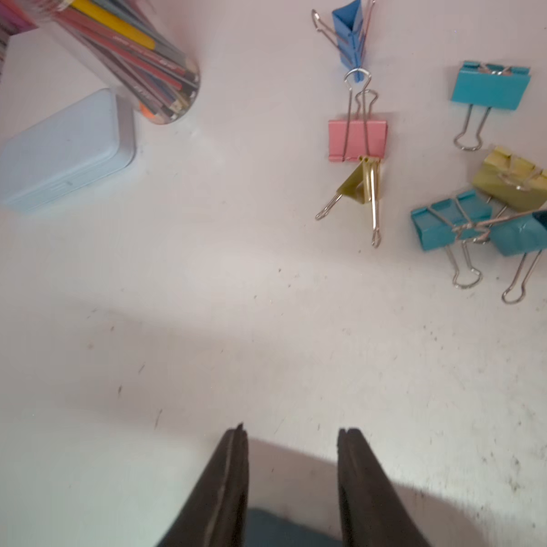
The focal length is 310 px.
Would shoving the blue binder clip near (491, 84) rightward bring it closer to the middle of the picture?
no

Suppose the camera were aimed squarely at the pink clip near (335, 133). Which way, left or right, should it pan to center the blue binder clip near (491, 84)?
right

